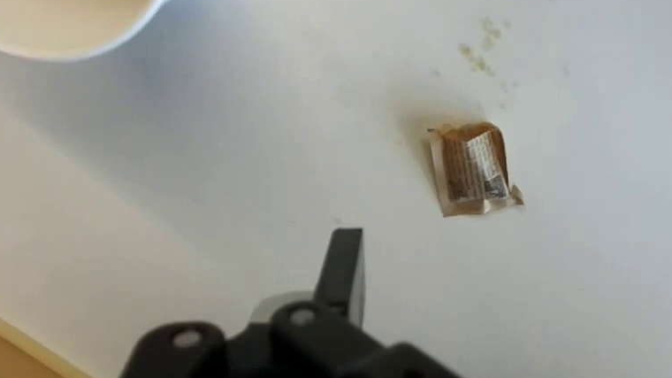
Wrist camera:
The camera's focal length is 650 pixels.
To grasp the creased brown pack seen at x=479, y=191, the gripper must open about 3.7 centimetres.
